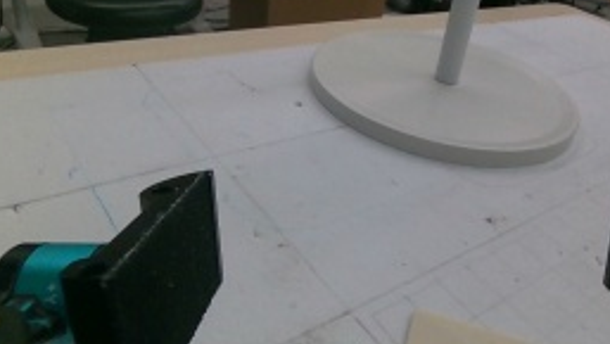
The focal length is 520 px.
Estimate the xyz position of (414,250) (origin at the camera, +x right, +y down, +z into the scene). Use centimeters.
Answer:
(5.3, 3.8, 24.5)

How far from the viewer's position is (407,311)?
21.4cm

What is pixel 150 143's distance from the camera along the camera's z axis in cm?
30.2

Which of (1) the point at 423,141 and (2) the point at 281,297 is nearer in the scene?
(2) the point at 281,297

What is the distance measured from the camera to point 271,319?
20.5 cm

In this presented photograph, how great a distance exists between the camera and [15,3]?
5.555 feet

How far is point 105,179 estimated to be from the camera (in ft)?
0.889

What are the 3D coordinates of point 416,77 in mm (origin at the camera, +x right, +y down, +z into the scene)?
(87, -73, 391)

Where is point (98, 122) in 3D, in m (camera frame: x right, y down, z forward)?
(-0.118, -0.029, 0.314)

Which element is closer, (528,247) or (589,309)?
(589,309)

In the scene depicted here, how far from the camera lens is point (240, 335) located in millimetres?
198

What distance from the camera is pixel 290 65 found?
0.413 metres

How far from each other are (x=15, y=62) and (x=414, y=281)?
30.5cm

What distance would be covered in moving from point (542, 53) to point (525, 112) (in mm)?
193

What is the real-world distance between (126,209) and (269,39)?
0.835ft

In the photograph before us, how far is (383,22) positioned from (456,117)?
263 millimetres

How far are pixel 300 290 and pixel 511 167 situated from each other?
0.575 feet

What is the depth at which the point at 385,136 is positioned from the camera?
32.4 centimetres

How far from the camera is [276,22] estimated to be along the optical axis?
1.777m

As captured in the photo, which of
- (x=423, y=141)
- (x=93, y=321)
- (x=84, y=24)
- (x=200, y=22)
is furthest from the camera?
(x=200, y=22)

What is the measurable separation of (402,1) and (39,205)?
8.751 feet

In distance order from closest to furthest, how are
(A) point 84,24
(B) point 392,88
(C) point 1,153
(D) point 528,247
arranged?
1. (D) point 528,247
2. (C) point 1,153
3. (B) point 392,88
4. (A) point 84,24

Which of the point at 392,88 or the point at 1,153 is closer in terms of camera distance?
the point at 1,153
